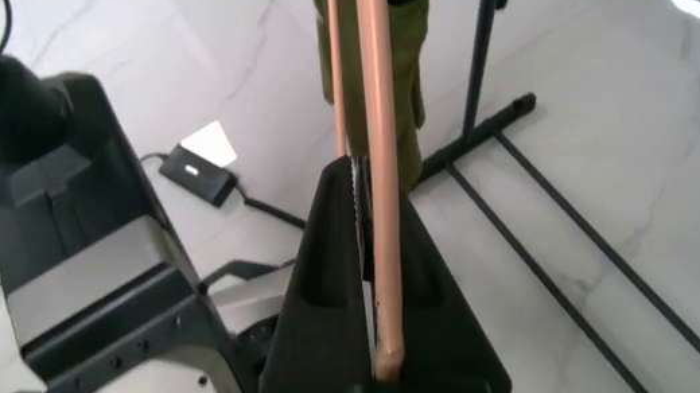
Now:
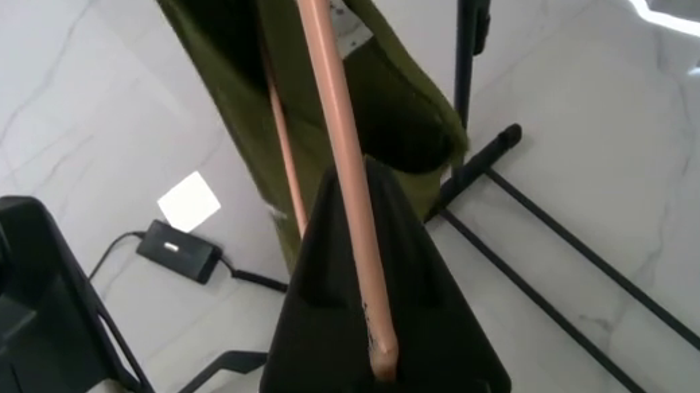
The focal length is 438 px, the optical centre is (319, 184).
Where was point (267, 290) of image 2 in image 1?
[276, 219]
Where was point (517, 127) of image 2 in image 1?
[532, 96]
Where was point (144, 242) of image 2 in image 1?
[166, 164]
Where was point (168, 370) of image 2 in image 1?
hidden
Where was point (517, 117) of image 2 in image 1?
[533, 87]
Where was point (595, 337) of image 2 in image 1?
[572, 295]
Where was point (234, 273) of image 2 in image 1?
[247, 201]
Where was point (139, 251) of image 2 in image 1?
[161, 170]
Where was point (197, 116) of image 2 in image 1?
[227, 53]
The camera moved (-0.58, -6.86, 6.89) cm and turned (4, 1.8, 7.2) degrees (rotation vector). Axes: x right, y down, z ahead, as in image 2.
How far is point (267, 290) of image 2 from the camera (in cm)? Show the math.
Same point in image 1: (276, 219)
Lens distortion: small
With the camera's turn undone = (276, 219) rotated by (-4, -1.8, -7.2) degrees = (268, 256)
Parallax in y = 256 - 290 = -34 px
Pixels from centre = 256 - 184 = 72 px
Depth = (focal length * move down - pixels from centre * move ahead) / parallax = (438 * (-6.86) - 72 * 6.89) / (-34) = (-3004.68 - 496.08) / (-34) = -3500.76 / (-34) = 103.0 cm
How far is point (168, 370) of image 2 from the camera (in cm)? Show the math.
Same point in image 1: hidden, so can't triangulate
Estimated depth: about 102.5 cm
